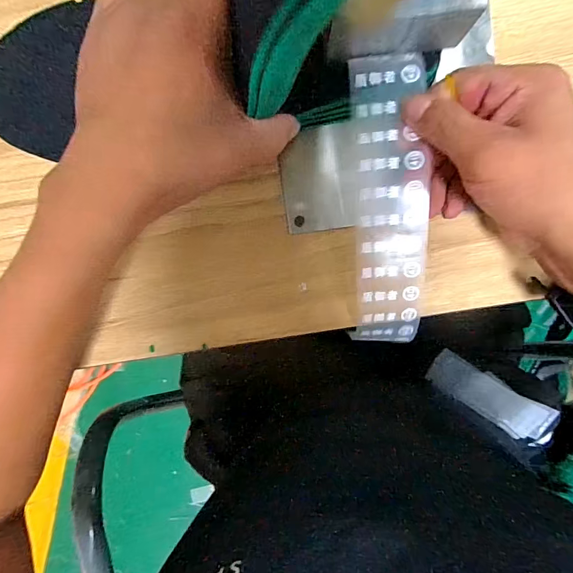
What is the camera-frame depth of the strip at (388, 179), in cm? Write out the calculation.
Edges: (388, 54), (390, 342)
Actual span across the view ~ 17.8 cm
Span in pixels = sqrt((390 - 388)**2 + (342 - 54)**2) = 288 px
Focal length ~ 380 px
Depth = focal length * actual span / span in pixels = 380 * 17.8 / 288 = 23.5 cm
